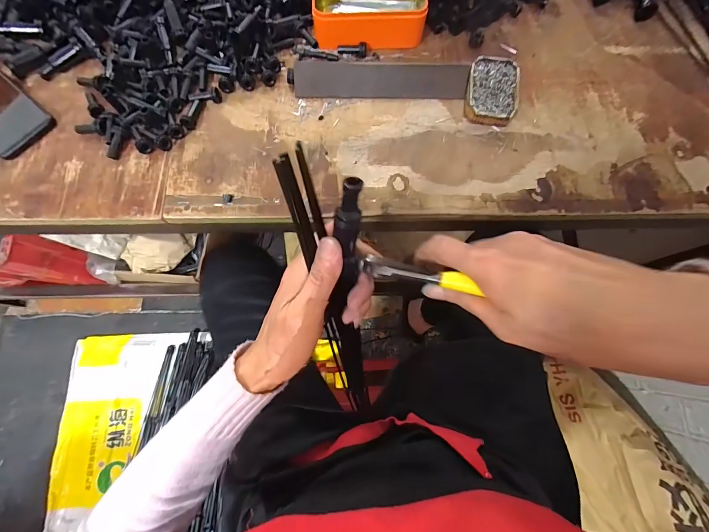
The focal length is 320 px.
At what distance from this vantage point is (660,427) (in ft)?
2.29

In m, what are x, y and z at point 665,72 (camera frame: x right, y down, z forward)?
(0.406, -0.252, 0.424)

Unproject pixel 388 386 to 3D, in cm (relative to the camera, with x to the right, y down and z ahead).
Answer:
(4.7, 16.5, 44.7)

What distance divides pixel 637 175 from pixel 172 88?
58.0cm

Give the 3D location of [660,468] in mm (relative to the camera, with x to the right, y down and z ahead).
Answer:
(555, 367, 589)

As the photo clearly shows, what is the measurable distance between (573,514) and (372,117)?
53.6 centimetres

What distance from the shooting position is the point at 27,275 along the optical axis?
0.71 m

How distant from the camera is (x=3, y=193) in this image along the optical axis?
1.240ft

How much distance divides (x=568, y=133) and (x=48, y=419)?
4.934ft

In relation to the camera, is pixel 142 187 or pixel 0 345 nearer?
pixel 142 187

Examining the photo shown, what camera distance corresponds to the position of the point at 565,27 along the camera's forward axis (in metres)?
0.45

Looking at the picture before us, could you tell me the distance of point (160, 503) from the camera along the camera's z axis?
0.25 meters

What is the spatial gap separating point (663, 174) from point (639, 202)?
4.9cm

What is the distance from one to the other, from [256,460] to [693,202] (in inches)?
24.48

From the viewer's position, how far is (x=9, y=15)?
42.4 centimetres

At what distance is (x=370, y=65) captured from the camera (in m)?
0.41

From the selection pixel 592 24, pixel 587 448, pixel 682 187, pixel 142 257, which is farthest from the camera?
pixel 142 257

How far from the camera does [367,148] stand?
15.96 inches

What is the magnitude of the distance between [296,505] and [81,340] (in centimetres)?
103.5

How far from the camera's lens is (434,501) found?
22.9 cm

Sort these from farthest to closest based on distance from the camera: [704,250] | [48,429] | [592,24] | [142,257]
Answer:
1. [48,429]
2. [142,257]
3. [704,250]
4. [592,24]

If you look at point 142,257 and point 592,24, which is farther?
point 142,257
